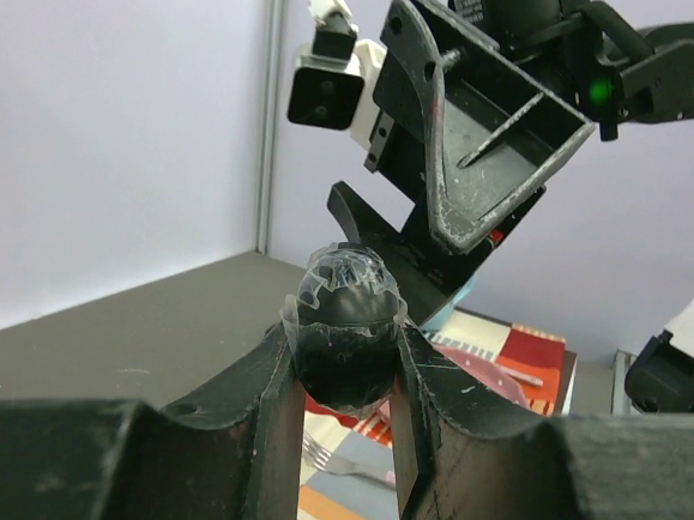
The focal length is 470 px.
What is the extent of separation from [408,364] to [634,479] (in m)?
0.070

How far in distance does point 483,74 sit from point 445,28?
0.084ft

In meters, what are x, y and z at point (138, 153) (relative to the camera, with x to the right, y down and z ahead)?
(-0.335, -0.170, 0.746)

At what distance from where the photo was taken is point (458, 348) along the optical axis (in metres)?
0.692

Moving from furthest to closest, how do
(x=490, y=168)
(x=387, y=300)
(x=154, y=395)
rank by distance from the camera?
(x=154, y=395), (x=490, y=168), (x=387, y=300)

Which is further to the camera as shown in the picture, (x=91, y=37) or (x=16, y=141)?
(x=91, y=37)

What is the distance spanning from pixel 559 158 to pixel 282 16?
34.77 inches

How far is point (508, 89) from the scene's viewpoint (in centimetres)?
18.8

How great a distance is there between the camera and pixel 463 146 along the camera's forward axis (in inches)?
6.89

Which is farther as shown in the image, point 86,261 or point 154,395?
point 86,261

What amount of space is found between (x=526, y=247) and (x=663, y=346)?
362 millimetres

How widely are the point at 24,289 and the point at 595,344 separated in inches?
34.20

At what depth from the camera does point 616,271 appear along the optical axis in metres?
0.720

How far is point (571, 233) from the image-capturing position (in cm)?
74.0

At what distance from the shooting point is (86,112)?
0.659 meters

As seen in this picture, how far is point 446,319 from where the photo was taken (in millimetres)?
746

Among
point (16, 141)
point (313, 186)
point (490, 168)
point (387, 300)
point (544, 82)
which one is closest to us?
point (387, 300)

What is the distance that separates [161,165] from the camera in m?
0.790

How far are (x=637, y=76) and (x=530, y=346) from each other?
0.525m

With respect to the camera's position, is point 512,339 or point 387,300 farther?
point 512,339

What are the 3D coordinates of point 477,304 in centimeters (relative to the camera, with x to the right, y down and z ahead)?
(23.5, 8.1, 84.3)

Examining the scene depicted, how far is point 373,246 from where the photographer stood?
0.871 feet

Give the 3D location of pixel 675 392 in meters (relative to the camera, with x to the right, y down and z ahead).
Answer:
(0.289, 0.116, 0.408)
